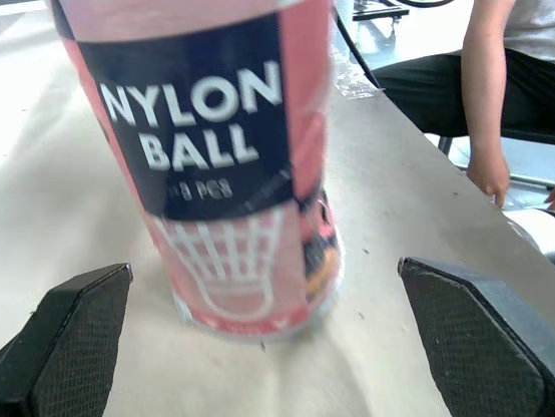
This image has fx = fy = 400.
> Give the depth of the label relative to the camera.
~7.3 cm
> Measure the width of the label from the image.
~3.5 cm
